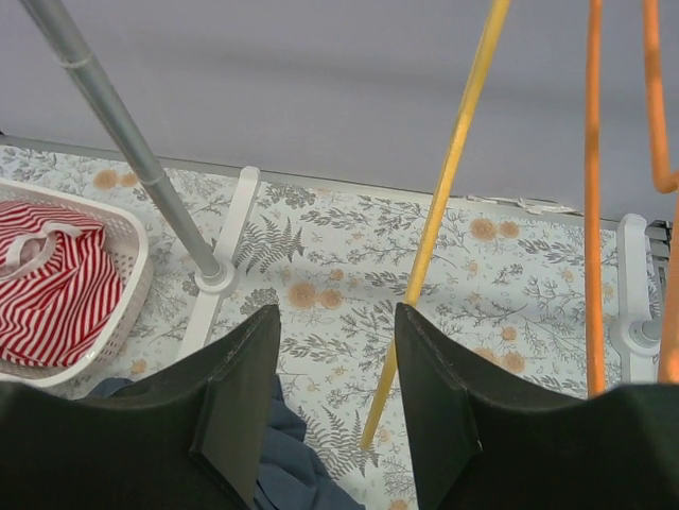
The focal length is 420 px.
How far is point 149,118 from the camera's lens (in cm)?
63.3

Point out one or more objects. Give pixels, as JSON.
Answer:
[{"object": "thin yellow plastic hanger", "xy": [446, 191]}]

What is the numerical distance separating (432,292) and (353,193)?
0.657ft

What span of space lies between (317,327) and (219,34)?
38.5 cm

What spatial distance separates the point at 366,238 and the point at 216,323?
0.817 ft

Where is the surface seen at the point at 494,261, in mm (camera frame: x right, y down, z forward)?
(229, 3, 616)

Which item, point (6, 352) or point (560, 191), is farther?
point (560, 191)

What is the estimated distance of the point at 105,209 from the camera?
1.820 ft

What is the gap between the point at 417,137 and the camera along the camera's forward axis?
0.58 metres

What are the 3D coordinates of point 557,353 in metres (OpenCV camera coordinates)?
(0.294, 0.126, 0.559)

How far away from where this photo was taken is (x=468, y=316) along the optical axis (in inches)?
22.88

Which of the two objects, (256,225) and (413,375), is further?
(256,225)

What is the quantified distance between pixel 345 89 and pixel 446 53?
0.426 ft

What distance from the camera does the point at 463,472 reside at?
0.221ft

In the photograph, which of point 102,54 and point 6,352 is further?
point 102,54

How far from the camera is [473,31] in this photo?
0.43 meters

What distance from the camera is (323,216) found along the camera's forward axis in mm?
649

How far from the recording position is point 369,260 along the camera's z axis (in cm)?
61.8
